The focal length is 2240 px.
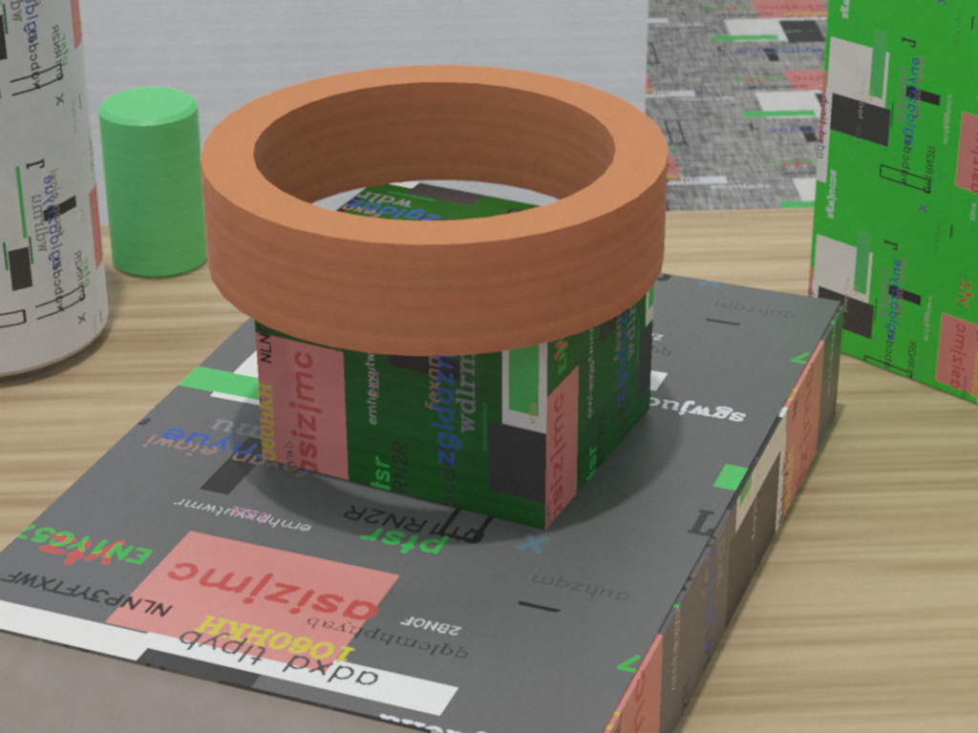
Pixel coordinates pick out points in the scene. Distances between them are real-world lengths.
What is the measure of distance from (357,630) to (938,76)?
218 millimetres

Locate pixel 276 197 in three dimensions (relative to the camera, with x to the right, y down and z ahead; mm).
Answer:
(-42, -34, 447)

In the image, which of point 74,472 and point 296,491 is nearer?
point 296,491

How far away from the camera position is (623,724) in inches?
16.48

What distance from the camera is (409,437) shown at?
474 mm

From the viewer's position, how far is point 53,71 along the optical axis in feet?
1.859

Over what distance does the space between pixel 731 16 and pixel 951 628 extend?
2584mm

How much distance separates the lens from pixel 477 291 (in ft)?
1.420

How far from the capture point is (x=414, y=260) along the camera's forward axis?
429 millimetres

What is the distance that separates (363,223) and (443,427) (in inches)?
2.13

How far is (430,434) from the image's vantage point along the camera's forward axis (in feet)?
1.544

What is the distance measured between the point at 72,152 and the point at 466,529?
17.6 centimetres

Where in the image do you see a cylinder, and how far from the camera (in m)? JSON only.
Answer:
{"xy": [153, 181], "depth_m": 0.636}

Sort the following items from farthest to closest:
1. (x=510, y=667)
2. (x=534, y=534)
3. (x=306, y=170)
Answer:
1. (x=306, y=170)
2. (x=534, y=534)
3. (x=510, y=667)

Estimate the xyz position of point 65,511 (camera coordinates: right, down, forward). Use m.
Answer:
(-0.090, 0.031, 0.477)

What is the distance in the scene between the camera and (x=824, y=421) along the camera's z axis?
22.25 inches

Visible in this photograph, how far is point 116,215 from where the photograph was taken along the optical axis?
25.42 inches

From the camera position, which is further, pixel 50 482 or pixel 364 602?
pixel 50 482
